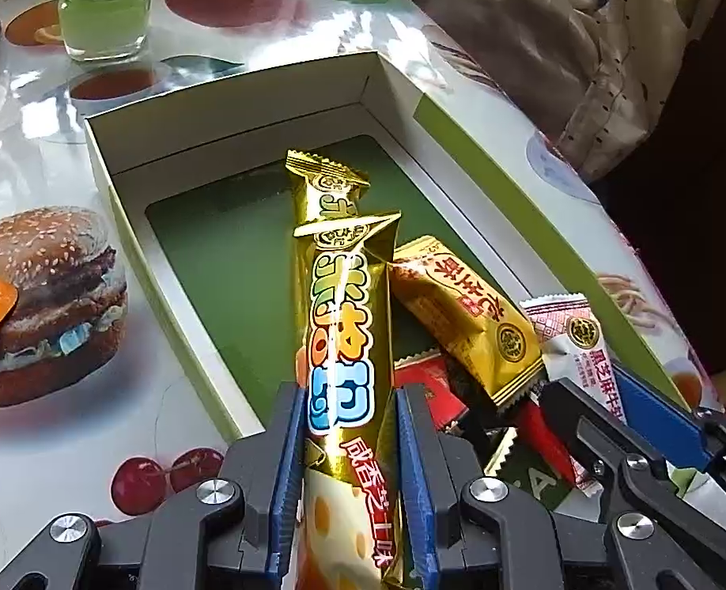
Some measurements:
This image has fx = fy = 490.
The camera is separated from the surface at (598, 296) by 186 mm.
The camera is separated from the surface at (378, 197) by 220 mm.
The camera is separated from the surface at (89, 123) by 155 mm.
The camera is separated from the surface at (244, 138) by 214 mm.
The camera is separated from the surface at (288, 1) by 298 mm.
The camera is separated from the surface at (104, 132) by 162 mm.
